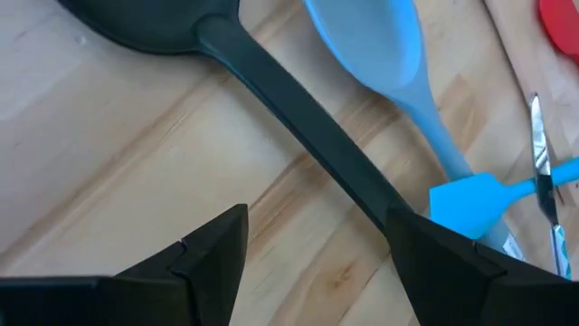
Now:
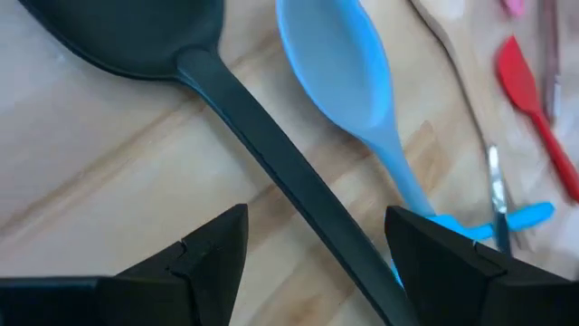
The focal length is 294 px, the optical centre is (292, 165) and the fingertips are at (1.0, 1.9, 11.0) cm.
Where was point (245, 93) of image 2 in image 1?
[272, 61]
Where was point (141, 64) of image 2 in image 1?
[163, 39]
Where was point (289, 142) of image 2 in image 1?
[320, 110]
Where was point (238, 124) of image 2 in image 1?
[268, 95]
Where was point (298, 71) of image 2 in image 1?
[324, 30]
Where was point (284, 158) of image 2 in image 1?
[317, 124]
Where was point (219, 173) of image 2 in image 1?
[248, 147]
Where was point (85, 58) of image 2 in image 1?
[107, 37]
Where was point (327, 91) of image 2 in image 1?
[355, 50]
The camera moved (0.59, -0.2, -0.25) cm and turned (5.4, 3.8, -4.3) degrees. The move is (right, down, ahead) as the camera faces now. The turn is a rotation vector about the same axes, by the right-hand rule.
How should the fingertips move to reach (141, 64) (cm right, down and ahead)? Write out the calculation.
Match in image 1: (163, 39)
Lens distortion: small
Without the rotation = (163, 39) rotated by (-5.4, -3.8, 4.3) degrees = (153, 58)
Disparity in x = 153 - 141 = 12 px
Pixels from centre = 153 - 292 = -139 px
Depth = (focal length * move right - pixels from centre * move ahead) / disparity = (294 * 0.59 - (-139) * (-0.25)) / 12 = (173.46 - 34.75) / 12 = 138.71 / 12 = 11.6 cm
Right of the camera = (x - centre x) * depth / focal length = (141 - 292) * 11.6 / 294 = -6.0 cm
Down from the camera = (y - centre y) * depth / focal length = (64 - 165) * 11.6 / 294 = -4.0 cm
From the fingertips = (right, down, depth) - fingertips = (-6.0, -4.0, 11.6) - (1.0, 1.9, 11.0) = (-7.0, -5.9, 0.6) cm
Would closing now pinch that exact spot? no
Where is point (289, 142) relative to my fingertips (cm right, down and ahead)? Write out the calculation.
Match in image 1: (320, 110)
Lens distortion: small
Without the rotation = (320, 110) rotated by (-5.4, -3.8, 4.3) degrees = (303, 140)
Disparity in x = 303 - 289 = 14 px
Pixels from centre = 303 - 292 = 11 px
Depth = (focal length * move right - pixels from centre * move ahead) / disparity = (294 * 0.59 - 11 * (-0.25)) / 14 = (173.46 - (-2.75)) / 14 = 176.21 / 14 = 12.6 cm
Right of the camera = (x - centre x) * depth / focal length = (289 - 292) * 12.6 / 294 = -0.1 cm
Down from the camera = (y - centre y) * depth / focal length = (142 - 165) * 12.6 / 294 = -1.0 cm
From the fingertips = (right, down, depth) - fingertips = (-0.1, -1.0, 12.6) - (1.0, 1.9, 11.0) = (-1.1, -2.9, 1.6) cm
Would closing now pinch that exact spot? no
